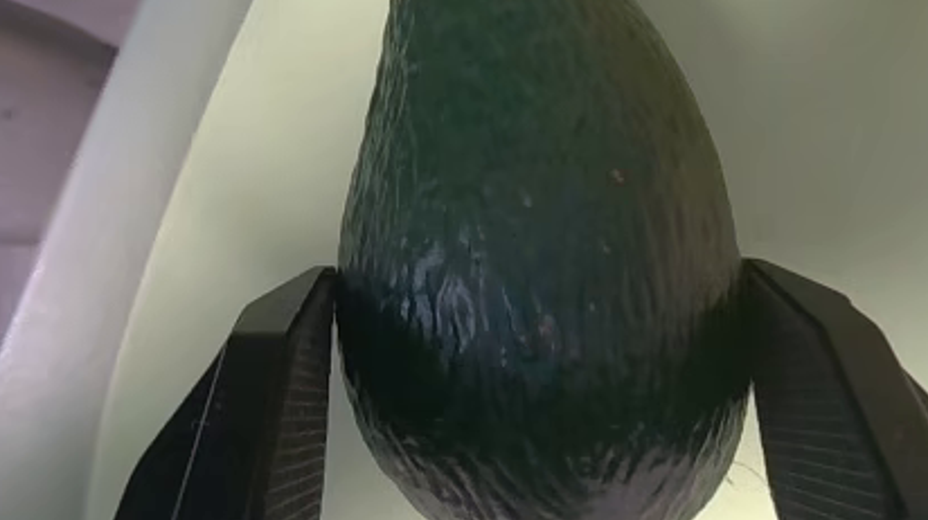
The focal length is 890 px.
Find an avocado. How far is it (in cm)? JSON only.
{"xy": [548, 374], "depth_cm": 10.4}
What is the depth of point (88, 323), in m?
0.163
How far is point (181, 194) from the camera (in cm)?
15.8
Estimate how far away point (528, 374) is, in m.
0.104
